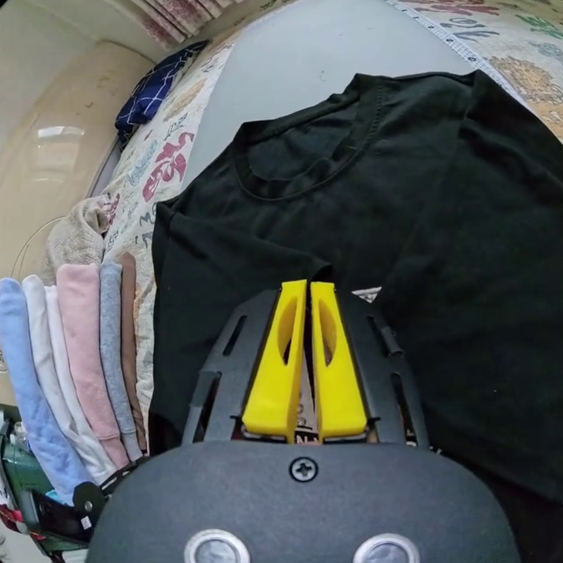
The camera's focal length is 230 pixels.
Query: From the camera's point of view, is the surface at (475, 413) more than 10 centimetres away? Answer yes or no.
Result: yes
Query: Find the depth of the surface at (174, 419). A rough figure will do. Write numbers in words.
Result: thirty-one centimetres
Query: Order the surface at (342, 170) and the surface at (193, 255) by distance to the camera: which is closest?
Result: the surface at (342, 170)
Query: Need to know if the surface at (234, 199) is further from the camera than the surface at (452, 345). Answer yes or no.
Result: yes
Query: Give the depth of the surface at (482, 292) relative to the camera. A rough figure will do. Write numbers in words.
Result: fourteen centimetres
